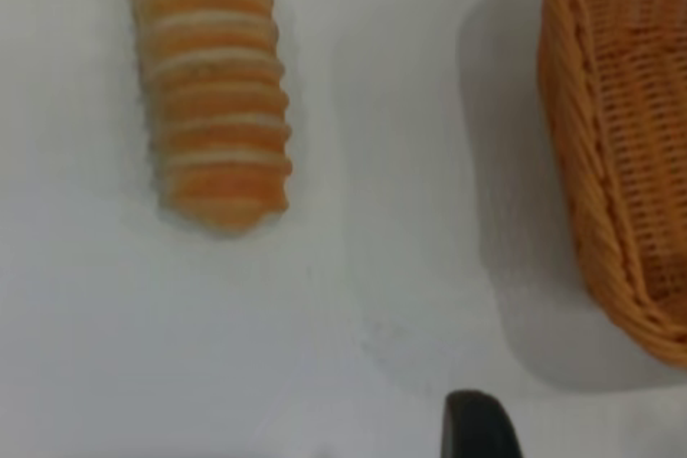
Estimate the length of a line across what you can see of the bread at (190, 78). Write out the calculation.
True span ~ 5.8 cm
Opposite edges: (140, 86), (283, 65)
Span in the image = sqrt((283 - 140)**2 + (86 - 65)**2) = 145 px
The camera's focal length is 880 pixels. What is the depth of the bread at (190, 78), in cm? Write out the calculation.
Depth = focal length * true span / span in the image = 880 * 5.8 / 145 = 35.2 cm
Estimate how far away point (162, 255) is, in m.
0.369
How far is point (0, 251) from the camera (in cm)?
36.0
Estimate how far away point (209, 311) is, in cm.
36.5
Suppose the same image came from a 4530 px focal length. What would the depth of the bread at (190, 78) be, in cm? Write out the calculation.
Depth = focal length * true span / span in the image = 4530 * 5.8 / 145 = 181.2 cm
